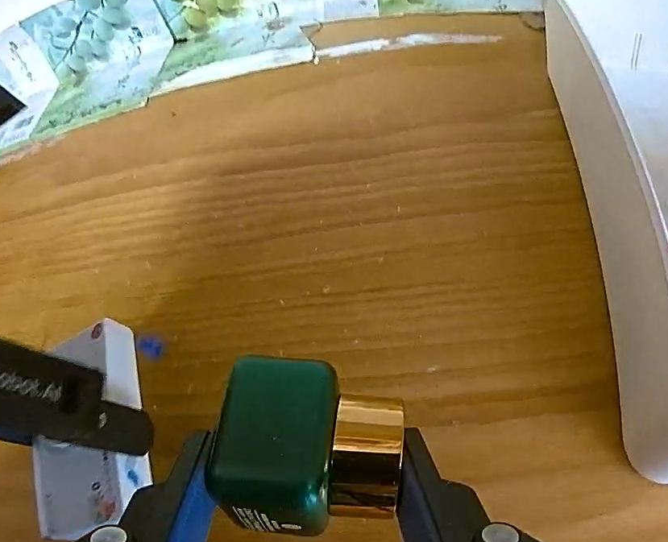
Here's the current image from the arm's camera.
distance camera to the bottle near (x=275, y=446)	0.105 m
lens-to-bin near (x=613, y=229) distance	0.223 m
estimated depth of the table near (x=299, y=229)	0.309 m
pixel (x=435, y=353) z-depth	0.252 m
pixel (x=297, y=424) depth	0.108 m
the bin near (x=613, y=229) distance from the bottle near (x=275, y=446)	0.203 m
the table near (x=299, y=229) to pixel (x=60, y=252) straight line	0.194 m
